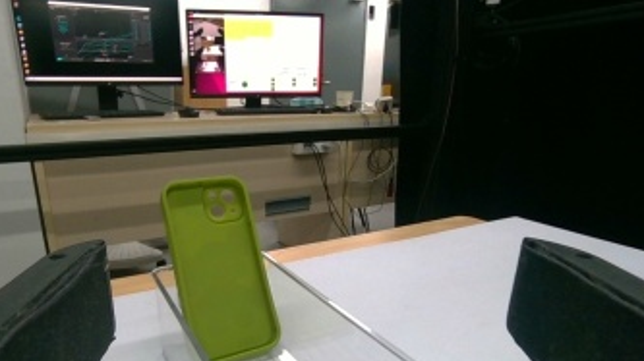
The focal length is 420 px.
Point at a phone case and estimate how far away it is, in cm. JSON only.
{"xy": [225, 292], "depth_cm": 34.9}
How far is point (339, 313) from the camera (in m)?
0.272
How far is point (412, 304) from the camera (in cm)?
43.2
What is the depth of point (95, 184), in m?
1.389
